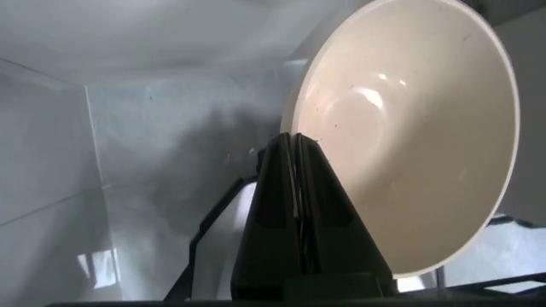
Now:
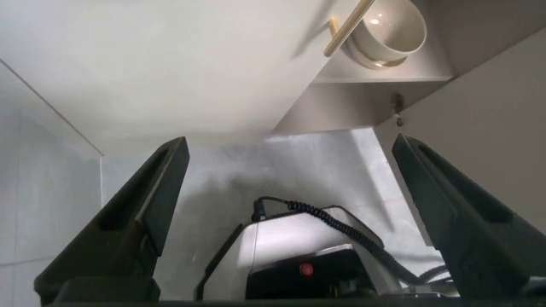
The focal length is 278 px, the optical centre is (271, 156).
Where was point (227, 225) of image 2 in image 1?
[235, 165]
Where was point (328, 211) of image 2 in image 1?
hidden
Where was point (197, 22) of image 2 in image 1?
out of view
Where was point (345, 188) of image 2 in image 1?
hidden
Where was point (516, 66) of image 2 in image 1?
out of view
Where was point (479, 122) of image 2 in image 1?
out of view
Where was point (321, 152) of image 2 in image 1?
hidden
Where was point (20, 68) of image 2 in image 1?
out of view
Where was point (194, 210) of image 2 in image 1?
[197, 147]
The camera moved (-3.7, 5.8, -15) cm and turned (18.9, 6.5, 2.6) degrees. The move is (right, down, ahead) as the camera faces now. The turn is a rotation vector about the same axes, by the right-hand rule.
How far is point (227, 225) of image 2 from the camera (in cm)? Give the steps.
In image 1: (235, 165)
Lens distortion: small
Corrected for the turn = (235, 165) rotated by (-18.9, -6.5, -2.6) degrees = (201, 265)
Disparity in y = 265 - 225 = 40 px
Pixels from centre = 265 - 156 = 109 px
Depth = (focal length * move down - pixels from centre * move ahead) / disparity = (278 * 5.8 - 109 * (-15)) / 40 = (1612.4 - (-1635)) / 40 = 3247.4 / 40 = 81.2 cm
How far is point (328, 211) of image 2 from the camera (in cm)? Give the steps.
In image 1: hidden, so can't triangulate
Depth by eye ≈ 64.1 cm
